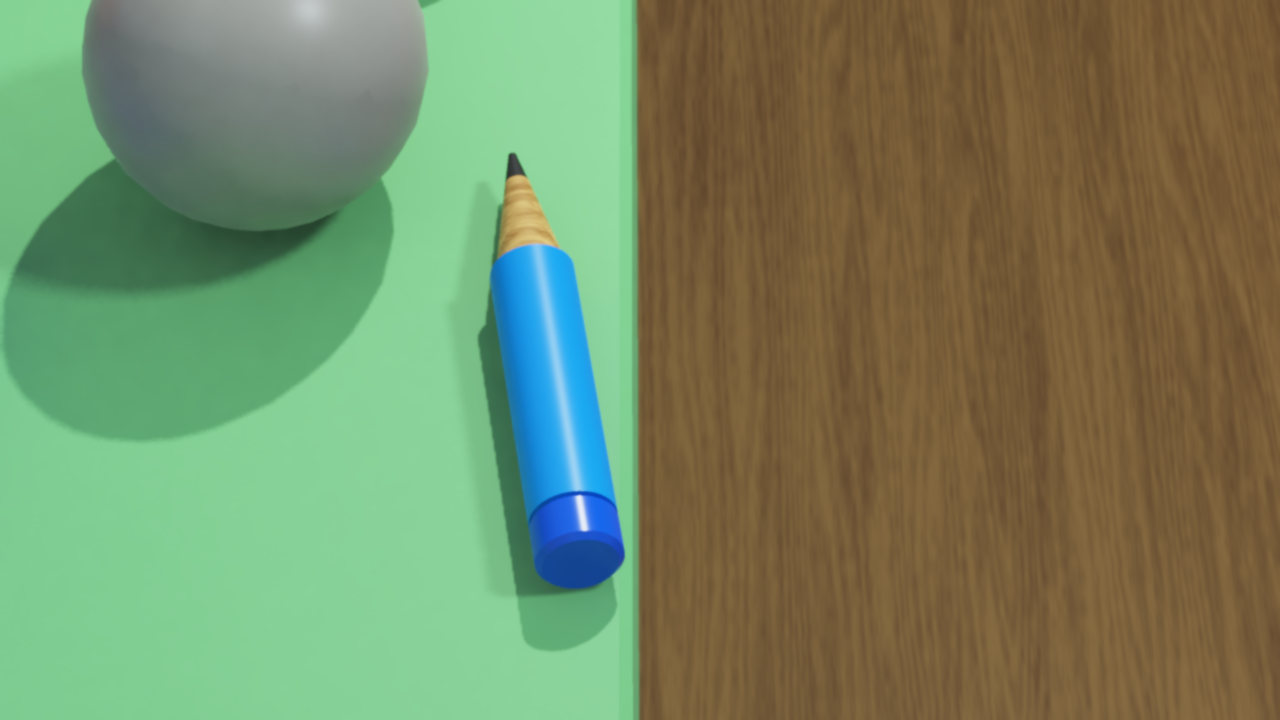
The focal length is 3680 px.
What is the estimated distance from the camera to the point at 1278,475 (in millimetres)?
1371

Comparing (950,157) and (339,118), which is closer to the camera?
(339,118)

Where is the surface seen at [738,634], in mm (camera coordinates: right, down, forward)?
(36, 99, 1333)

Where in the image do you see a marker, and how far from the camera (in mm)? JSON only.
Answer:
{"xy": [552, 397], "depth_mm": 574}

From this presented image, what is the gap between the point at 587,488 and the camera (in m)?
0.56

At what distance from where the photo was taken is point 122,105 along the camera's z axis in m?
0.59

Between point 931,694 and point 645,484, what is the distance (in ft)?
0.47

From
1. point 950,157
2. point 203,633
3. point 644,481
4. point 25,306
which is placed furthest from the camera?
point 950,157

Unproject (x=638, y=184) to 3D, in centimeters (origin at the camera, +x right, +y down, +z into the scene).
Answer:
(-0.1, -7.1, 148.1)

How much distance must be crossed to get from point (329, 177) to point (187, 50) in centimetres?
3.1

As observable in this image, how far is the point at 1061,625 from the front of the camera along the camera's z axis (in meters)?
1.33

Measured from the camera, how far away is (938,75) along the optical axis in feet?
4.97

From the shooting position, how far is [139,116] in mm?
585

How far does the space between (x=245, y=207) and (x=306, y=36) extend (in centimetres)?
3.1

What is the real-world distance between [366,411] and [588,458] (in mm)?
44

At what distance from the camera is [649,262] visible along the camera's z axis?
4.768ft

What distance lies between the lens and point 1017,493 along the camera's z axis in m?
1.37

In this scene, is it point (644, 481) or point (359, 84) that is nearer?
point (359, 84)
